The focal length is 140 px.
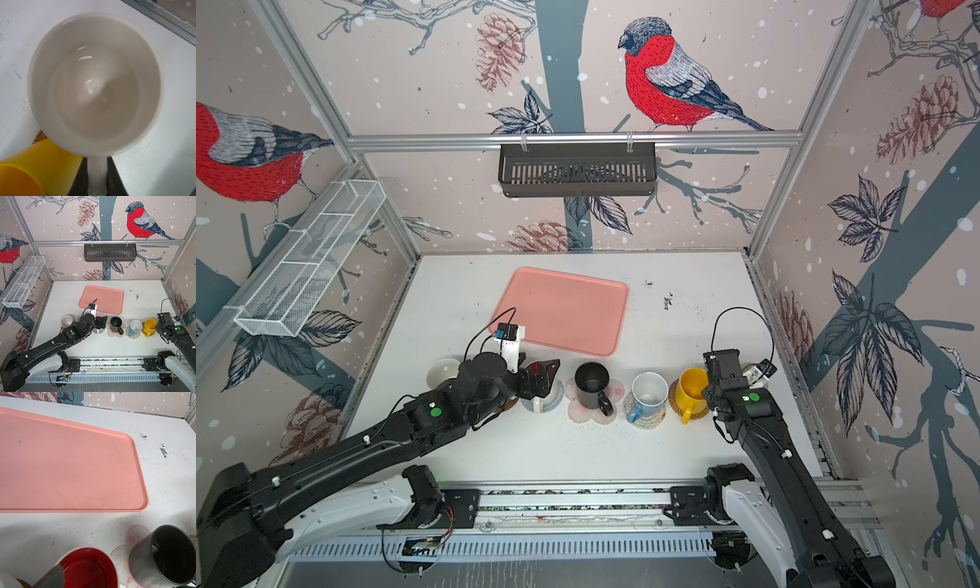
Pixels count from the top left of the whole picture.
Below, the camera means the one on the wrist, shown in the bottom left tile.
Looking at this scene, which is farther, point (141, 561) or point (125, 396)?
point (125, 396)

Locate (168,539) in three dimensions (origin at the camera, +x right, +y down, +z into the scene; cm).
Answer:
(12.9, 8.5, 23.1)

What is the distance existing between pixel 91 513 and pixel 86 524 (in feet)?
0.082

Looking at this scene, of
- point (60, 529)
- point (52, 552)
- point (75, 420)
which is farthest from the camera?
point (75, 420)

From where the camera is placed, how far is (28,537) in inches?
10.69

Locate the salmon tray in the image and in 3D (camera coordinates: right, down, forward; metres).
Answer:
(39, 463), at (-0.126, -0.056, 0.353)

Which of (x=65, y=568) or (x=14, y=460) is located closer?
(x=65, y=568)

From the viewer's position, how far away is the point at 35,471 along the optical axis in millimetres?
341

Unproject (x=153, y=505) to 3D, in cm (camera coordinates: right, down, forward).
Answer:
(14.6, 3.8, 34.4)

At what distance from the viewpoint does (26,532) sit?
0.275 m

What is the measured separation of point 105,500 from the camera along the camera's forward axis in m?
0.329

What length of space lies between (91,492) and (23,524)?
136 mm

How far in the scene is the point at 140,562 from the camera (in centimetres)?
21.4

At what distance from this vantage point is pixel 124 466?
39.4 centimetres

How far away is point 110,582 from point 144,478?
0.268 m

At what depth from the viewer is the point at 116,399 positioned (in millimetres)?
564

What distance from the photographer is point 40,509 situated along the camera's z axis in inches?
11.69

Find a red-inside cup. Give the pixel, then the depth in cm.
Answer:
[90, 580], 23.4 cm

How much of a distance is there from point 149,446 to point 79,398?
303 millimetres
